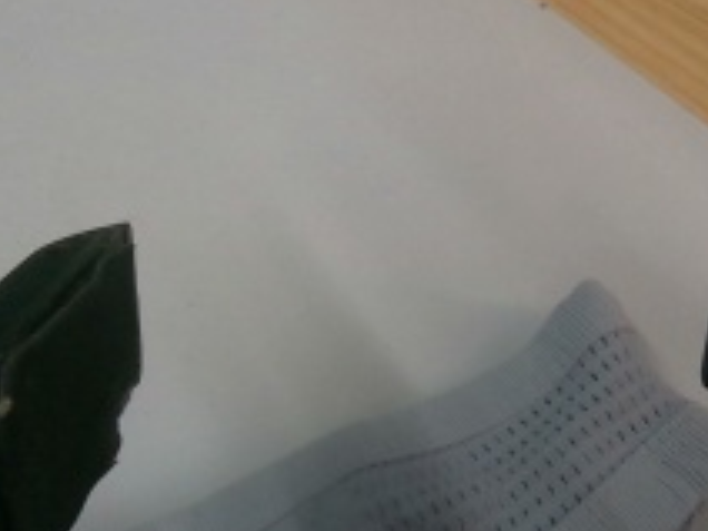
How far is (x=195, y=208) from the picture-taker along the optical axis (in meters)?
0.209

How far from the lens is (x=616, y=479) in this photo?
136mm

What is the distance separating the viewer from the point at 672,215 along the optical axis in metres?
0.198

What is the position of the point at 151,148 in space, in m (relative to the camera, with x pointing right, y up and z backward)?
(-0.062, 0.036, -0.222)

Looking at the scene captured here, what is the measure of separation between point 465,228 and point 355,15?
0.097 m

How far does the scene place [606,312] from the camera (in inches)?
6.21

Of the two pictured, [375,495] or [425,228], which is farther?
[425,228]

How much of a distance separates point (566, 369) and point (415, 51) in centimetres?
12.7

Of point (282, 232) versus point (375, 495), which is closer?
point (375, 495)

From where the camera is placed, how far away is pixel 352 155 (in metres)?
0.216

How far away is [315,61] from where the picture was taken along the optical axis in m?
0.238

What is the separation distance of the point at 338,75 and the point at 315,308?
0.086 meters

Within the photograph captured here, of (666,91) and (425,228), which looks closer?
(425,228)

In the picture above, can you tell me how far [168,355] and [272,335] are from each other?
0.087ft

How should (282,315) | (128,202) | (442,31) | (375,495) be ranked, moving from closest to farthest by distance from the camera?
(375,495)
(282,315)
(128,202)
(442,31)

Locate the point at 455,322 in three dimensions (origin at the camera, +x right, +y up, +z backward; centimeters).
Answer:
(2.6, -1.4, -18.5)

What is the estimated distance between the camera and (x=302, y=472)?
162 mm

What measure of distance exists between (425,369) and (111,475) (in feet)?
0.254

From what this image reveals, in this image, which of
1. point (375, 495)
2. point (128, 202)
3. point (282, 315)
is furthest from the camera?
point (128, 202)

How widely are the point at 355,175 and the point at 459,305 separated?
51mm

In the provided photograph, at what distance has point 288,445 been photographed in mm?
171

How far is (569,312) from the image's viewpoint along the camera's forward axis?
0.527 ft

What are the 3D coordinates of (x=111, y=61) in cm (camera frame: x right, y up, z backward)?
(-8.3, 7.0, -24.4)
